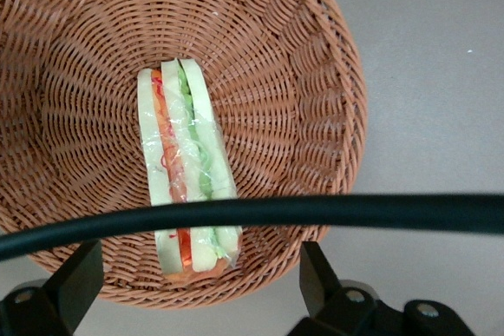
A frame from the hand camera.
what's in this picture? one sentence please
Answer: a wrapped sandwich lies in a brown wicker basket on a grey surface, with a black cable or tube crossing the view and black gripper parts at the bottom.
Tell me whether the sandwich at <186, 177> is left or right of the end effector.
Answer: left
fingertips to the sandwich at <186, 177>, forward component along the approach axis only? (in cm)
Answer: 4.2
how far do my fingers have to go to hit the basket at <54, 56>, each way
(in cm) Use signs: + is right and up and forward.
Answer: -12.7, 9.9, 12.4
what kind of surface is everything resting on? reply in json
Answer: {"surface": "plain, smooth-looking", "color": "light grey"}
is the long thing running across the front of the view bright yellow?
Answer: no, it's black
